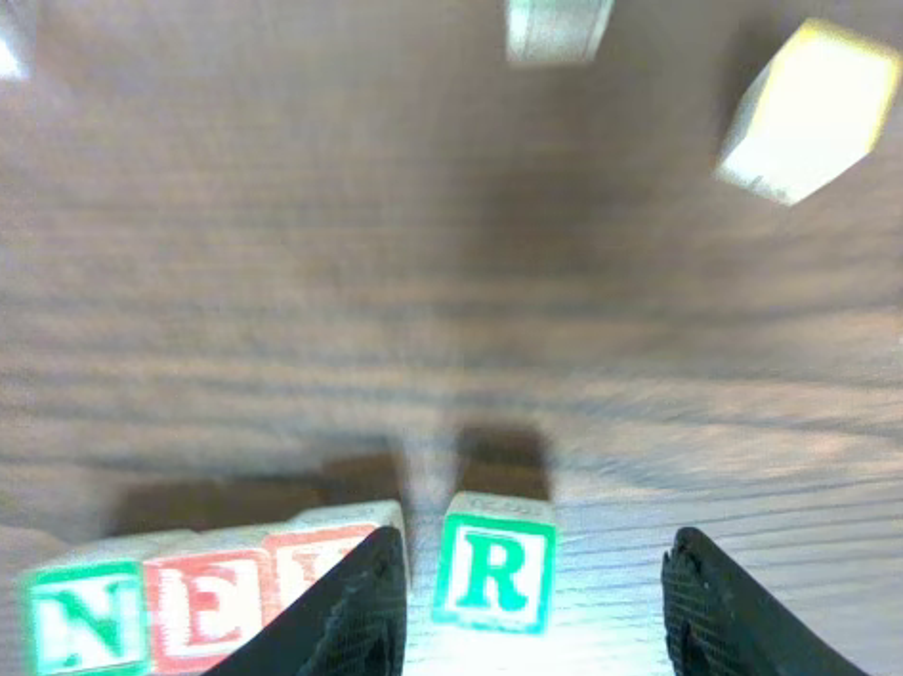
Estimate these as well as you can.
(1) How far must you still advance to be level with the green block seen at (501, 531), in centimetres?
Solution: Roughly 5.2 centimetres ahead of the tips.
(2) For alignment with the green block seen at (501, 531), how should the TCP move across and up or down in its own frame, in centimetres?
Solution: It's 0.7 centimetres to the left and 4.2 centimetres down.
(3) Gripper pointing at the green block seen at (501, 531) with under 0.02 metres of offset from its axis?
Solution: No.
